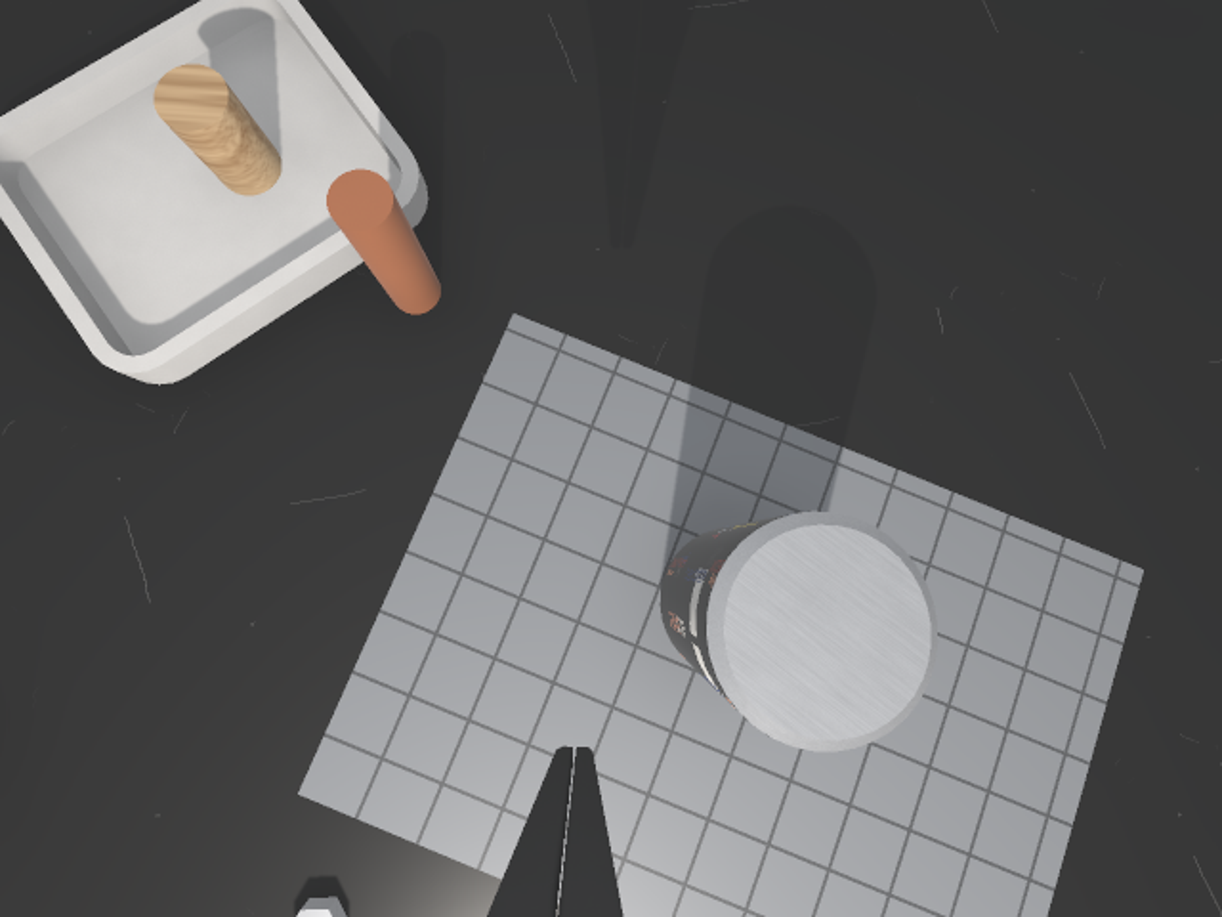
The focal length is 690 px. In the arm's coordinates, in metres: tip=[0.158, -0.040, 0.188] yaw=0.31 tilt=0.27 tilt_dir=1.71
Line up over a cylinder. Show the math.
Cylinder: at (384, 239)
Where the gripper would land: (577, 657)
Gap right in the image ≈ -0.073 m
Gap up in the image ≈ 0.158 m
Image right, in the arm's axes = (cos(yaw), sin(yaw)) = (cos(0.31), sin(0.31)) = (0.952, 0.305)
Image up, in the arm's axes = (-sin(yaw), cos(yaw)) = (-0.305, 0.952)
Move = gap right · image right + gap up · image up = -0.073 · (0.952, 0.305) + 0.158 · (-0.305, 0.952) = (-0.118, 0.128) m
New position = tip + move = (0.158, -0.040) + (-0.118, 0.128) = (0.040, 0.088) m
Length of the move = √((-0.118)² + 0.128²) = 0.174 m
Lined up already (within 0.02 m)? 0.174 ≥ 0.02, so no
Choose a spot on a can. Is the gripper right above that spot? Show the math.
Can: at (804, 625)
Where the gripper would land: (577, 657)
Gap right in the image ≈ 0.062 m
Gap up in the image ≈ 0.026 m
Image right, in the arm's axes = (cos(yaw), sin(yaw)) = (cos(0.31), sin(0.31)) = (0.952, 0.305)
Image up, in the arm's axes = (-sin(yaw), cos(yaw)) = (-0.305, 0.952)
Move = gap right · image right + gap up · image up = 0.062 · (0.952, 0.305) + 0.026 · (-0.305, 0.952) = (0.051, 0.044) m
New position = tip + move = (0.158, -0.040) + (0.051, 0.044) = (0.209, 0.004) m
Length of the move = √(0.051² + 0.044²) = 0.067 m
Lined up (within 0.02 m)? 0.067 ≥ 0.02, so no
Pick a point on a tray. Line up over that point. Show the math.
Tray: at (172, 218)
Where the gripper would land: (577, 657)
Gap right in the image ≈ -0.193 m
Gap up in the image ≈ 0.197 m
Image right, in the arm's axes = (cos(yaw), sin(yaw)) = (cos(0.31), sin(0.31)) = (0.952, 0.305)
Image up, in the arm's axes = (-sin(yaw), cos(yaw)) = (-0.305, 0.952)
Move = gap right · image right + gap up · image up = -0.193 · (0.952, 0.305) + 0.197 · (-0.305, 0.952) = (-0.244, 0.129) m
New position = tip + move = (0.158, -0.040) + (-0.244, 0.129) = (-0.086, 0.089) m
Length of the move = √((-0.244)² + 0.129²) = 0.276 m
Lined up already (within 0.02 m)? 0.276 ≥ 0.02, so no
